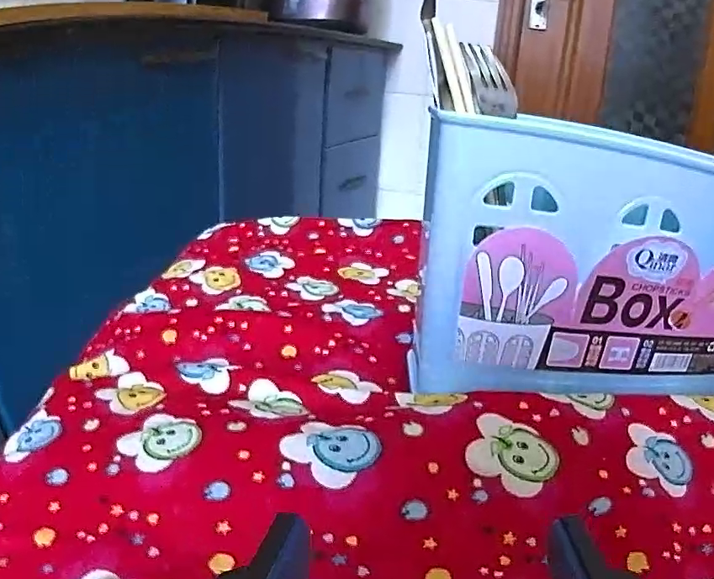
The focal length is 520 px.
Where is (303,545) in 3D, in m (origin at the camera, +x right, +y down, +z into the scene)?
(-0.013, 0.056, 0.106)

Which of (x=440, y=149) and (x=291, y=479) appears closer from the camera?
(x=291, y=479)

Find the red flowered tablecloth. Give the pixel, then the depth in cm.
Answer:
(361, 486), 18.3 cm

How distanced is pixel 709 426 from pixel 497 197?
6.10 inches

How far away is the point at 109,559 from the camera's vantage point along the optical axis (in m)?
0.150

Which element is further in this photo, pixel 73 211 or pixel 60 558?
pixel 73 211

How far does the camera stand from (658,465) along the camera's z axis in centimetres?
19.3

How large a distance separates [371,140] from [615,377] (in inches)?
49.59

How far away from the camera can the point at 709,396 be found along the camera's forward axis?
227 mm

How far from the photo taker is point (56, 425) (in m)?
0.212

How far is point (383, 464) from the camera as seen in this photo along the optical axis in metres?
0.191

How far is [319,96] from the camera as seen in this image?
41.44 inches

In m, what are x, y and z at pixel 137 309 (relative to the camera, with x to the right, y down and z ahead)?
(-0.157, 0.009, 0.349)

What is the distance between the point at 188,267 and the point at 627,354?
327 mm

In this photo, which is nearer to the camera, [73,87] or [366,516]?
[366,516]

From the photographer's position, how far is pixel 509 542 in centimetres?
16.5

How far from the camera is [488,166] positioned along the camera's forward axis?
203 millimetres

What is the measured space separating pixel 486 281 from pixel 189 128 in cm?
61.2
